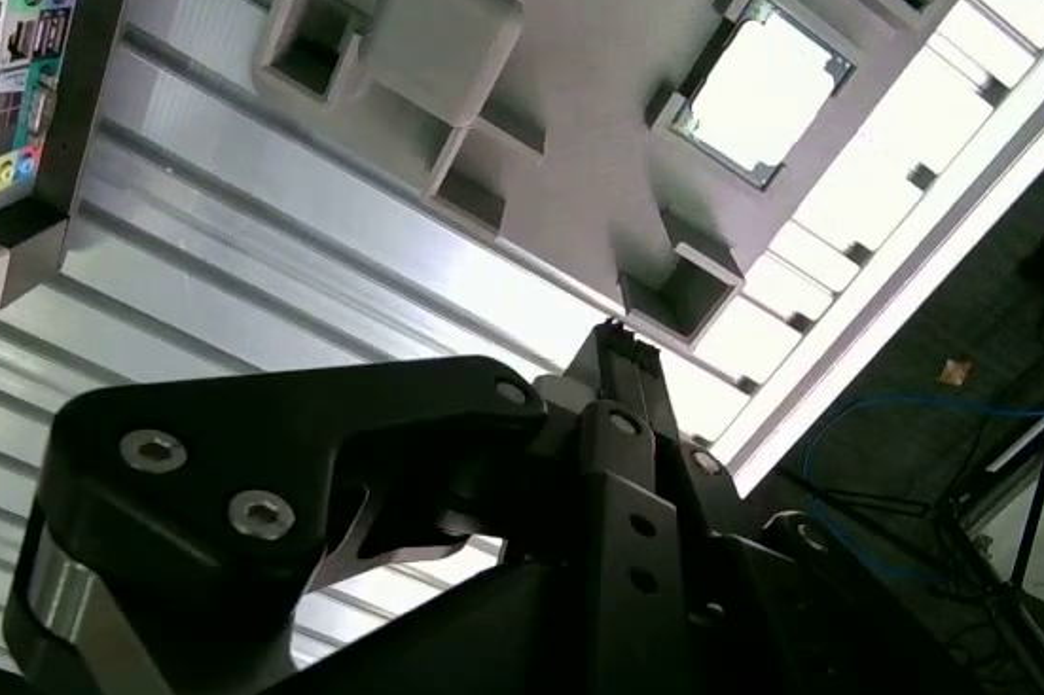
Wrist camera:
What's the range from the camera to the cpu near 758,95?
Estimated at 280 millimetres.
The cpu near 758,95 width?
Probably around 48 millimetres.
